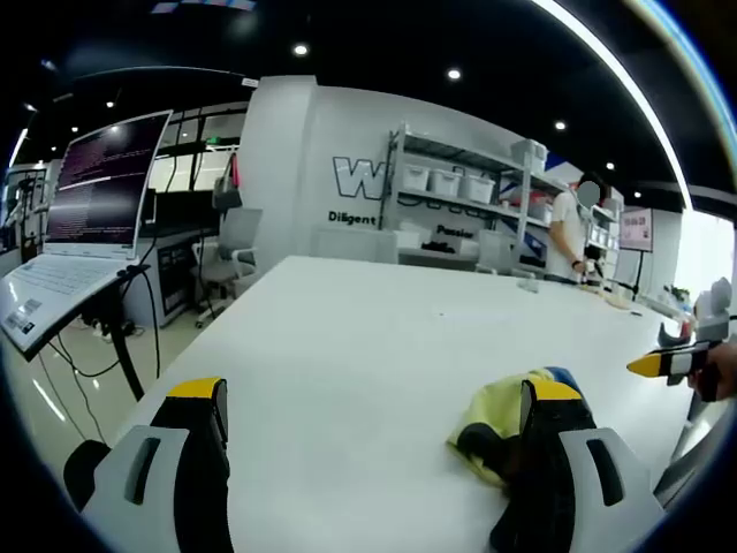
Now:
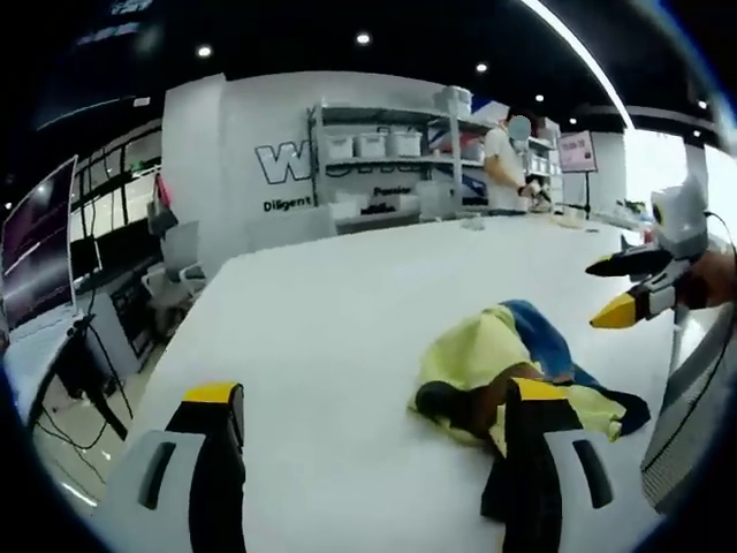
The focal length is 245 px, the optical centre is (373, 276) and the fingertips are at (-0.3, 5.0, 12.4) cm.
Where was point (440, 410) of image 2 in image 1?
[475, 450]
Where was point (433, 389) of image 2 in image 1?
[479, 430]
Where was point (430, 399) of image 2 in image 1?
[472, 438]
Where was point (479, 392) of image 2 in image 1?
[517, 440]
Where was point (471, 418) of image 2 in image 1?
[503, 462]
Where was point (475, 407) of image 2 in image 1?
[510, 454]
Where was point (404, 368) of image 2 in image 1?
[449, 406]
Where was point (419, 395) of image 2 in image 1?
[464, 433]
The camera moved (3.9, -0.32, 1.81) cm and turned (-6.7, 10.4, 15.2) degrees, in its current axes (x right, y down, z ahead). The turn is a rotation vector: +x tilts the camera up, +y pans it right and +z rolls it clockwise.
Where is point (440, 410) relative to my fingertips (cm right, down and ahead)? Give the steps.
In image 1: (475, 450)
Lens distortion: too large to triangulate
Depth ≈ 17.6 cm
Right of the camera ≈ 5.6 cm
Down from the camera ≈ 11.2 cm
Offset = (right, down, depth) - fingertips = (5.6, 11.2, 17.6) - (-0.3, 5.0, 12.4) = (5.9, 6.2, 5.2) cm
Between the fingers? no
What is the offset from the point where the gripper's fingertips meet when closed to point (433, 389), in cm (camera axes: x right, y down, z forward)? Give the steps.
In image 1: (479, 430)
Lens distortion: too large to triangulate
Depth ≈ 18.0 cm
Right of the camera ≈ 4.9 cm
Down from the camera ≈ 9.3 cm
Offset = (right, down, depth) - fingertips = (4.9, 9.3, 18.0) - (-0.3, 5.0, 12.4) = (5.2, 4.3, 5.6) cm
Between the fingers? no
